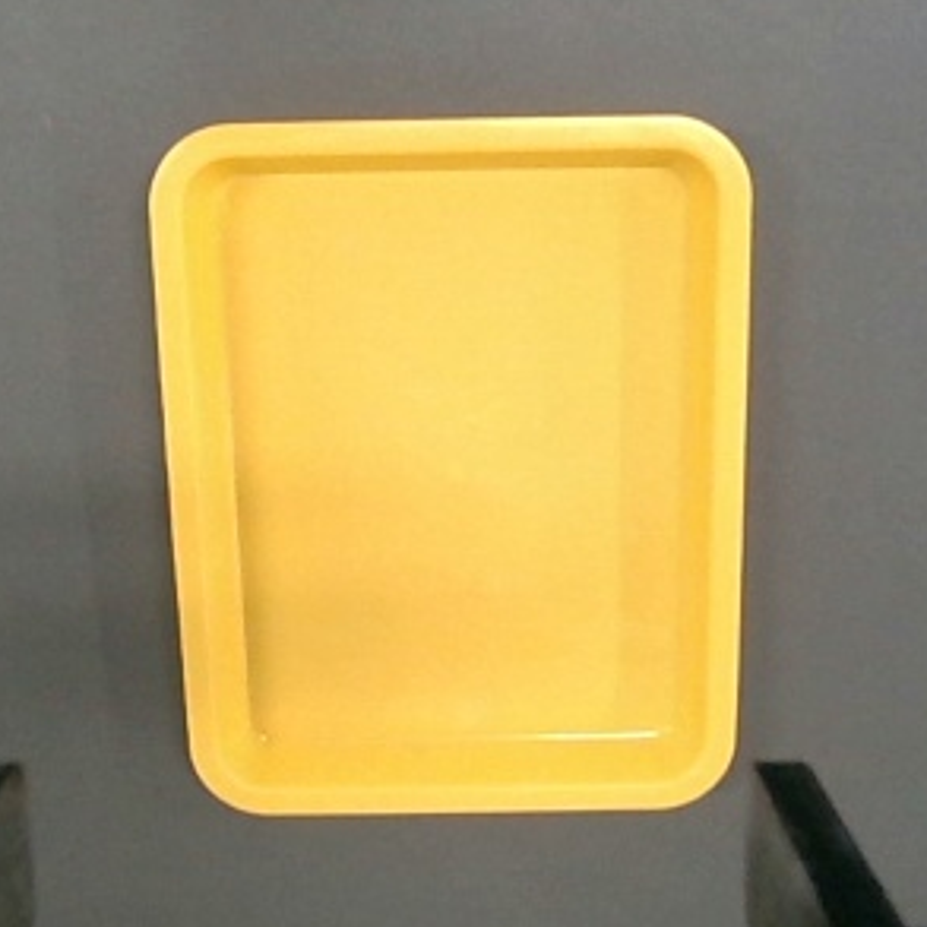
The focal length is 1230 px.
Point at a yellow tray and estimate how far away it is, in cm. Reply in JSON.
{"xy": [454, 336], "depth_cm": 57.8}
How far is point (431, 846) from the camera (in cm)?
63.6
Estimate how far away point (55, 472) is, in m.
0.60
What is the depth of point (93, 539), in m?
0.60
